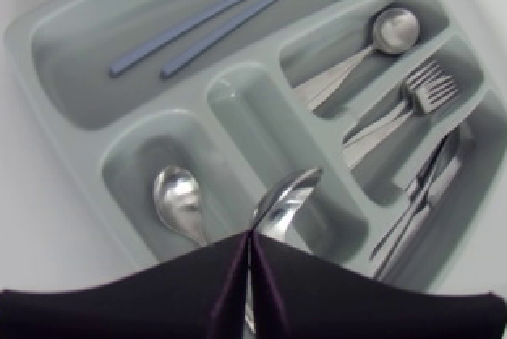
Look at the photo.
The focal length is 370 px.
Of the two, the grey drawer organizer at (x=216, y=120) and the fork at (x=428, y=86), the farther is the fork.
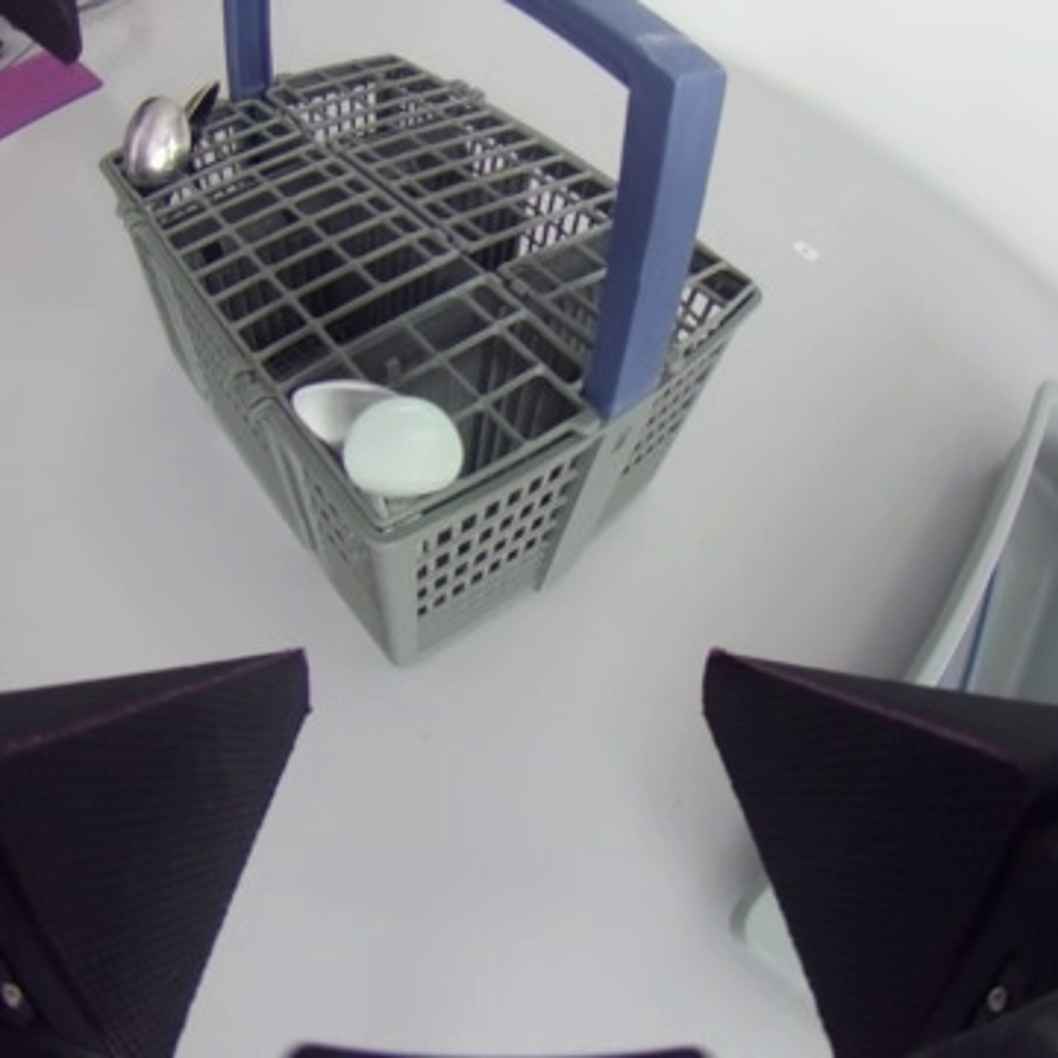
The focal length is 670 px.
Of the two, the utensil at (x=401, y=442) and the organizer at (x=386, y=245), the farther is the organizer.
